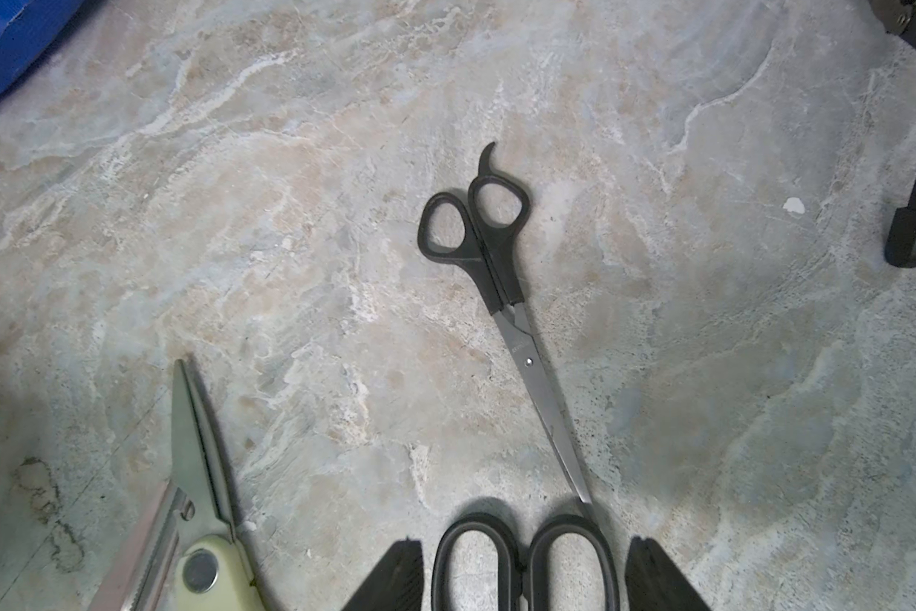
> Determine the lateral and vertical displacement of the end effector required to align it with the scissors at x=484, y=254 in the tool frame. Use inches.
left 0.6 in / up 1.3 in
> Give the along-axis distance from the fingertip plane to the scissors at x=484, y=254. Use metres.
0.116 m
